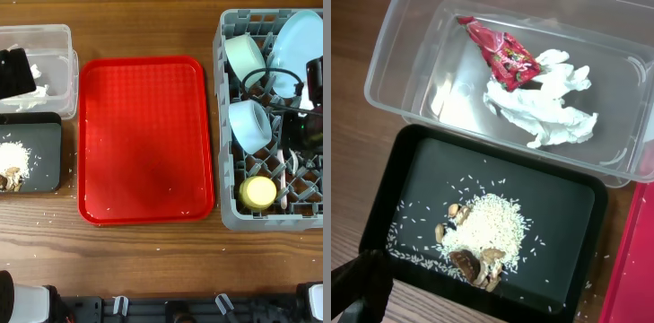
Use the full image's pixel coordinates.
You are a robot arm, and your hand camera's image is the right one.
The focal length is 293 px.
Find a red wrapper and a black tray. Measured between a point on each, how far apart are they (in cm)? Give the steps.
Red wrapper: pixel (504, 52), depth: about 37.5 cm
Black tray: pixel (552, 202), depth: about 37.2 cm
Difference in the image plane: about 20.2 cm
Depth difference = 37.5 - 37.2 = 0.3 cm
Straight-line distance = sqrt(difference in the image plane^2 + depth difference^2) = sqrt(20.2^2 + 0.3^2) = 20.2 cm
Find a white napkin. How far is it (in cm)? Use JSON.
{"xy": [548, 102], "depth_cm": 34.4}
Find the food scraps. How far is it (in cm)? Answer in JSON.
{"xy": [483, 228], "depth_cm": 37.3}
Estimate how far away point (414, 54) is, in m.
0.375
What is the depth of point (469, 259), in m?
0.358
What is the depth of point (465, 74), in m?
0.403
